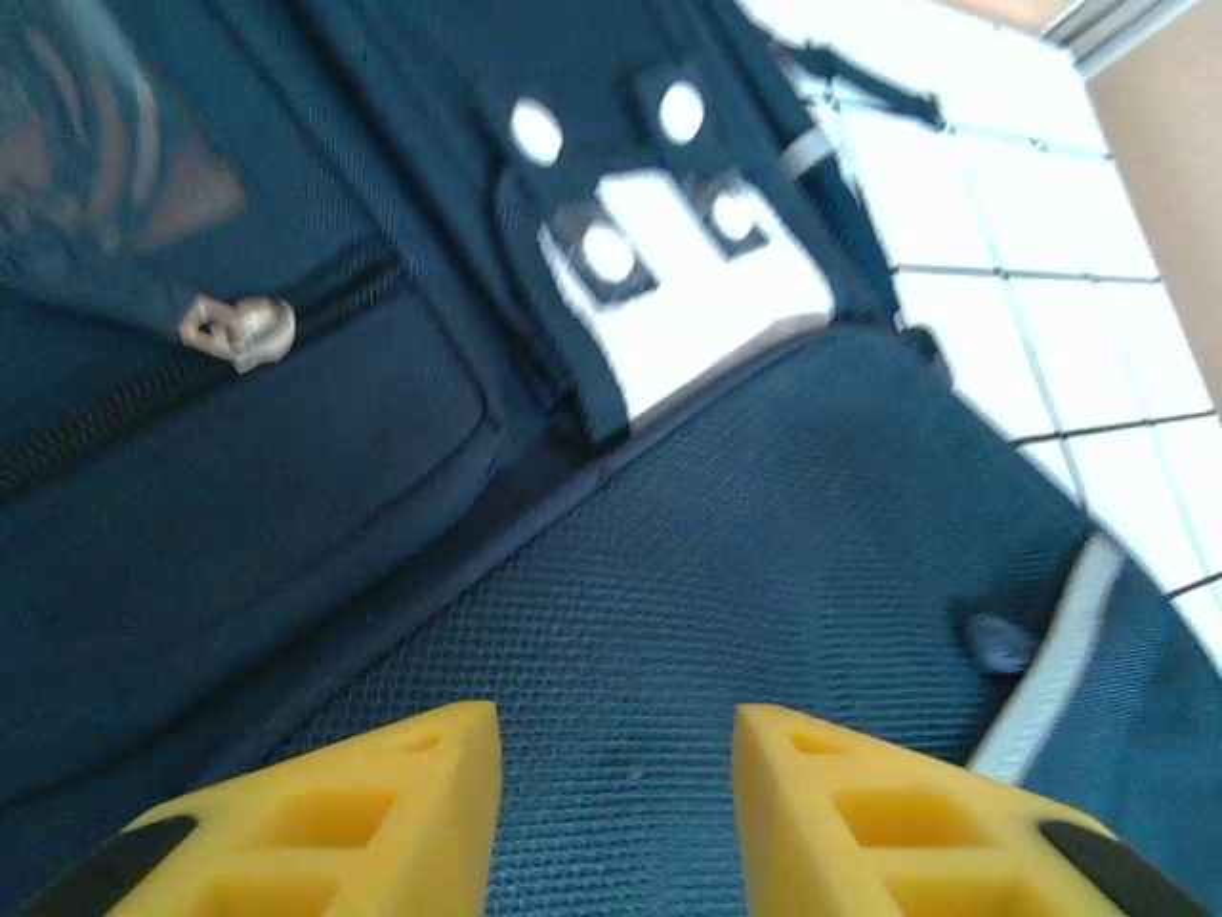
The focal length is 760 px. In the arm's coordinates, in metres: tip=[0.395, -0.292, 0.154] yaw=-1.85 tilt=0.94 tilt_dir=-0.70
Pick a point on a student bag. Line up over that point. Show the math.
Student bag: at (764, 574)
Where the gripper would land: (510, 742)
Error right in the picture ≈ 0.054 m
Error up in the picture ≈ 0.034 m
Picture right, in the arm's axes = (cos(yaw), sin(yaw)) = (cos(-1.85), sin(-1.85)) = (-0.276, -0.961)
Picture up, in the arm's axes = (-sin(yaw), cos(yaw)) = (0.961, -0.276)
Move = error right · picture right + error up · picture up = 0.054 · (-0.276, -0.961) + 0.034 · (0.961, -0.276) = (0.018, -0.061) m
Goal = tip + move = (0.395, -0.292) + (0.018, -0.061) = (0.413, -0.353) m
Distance to move = √(0.018² + (-0.061)²) = 0.064 m
Already lined up (within 0.02 m)? 0.064 ≥ 0.02, so no
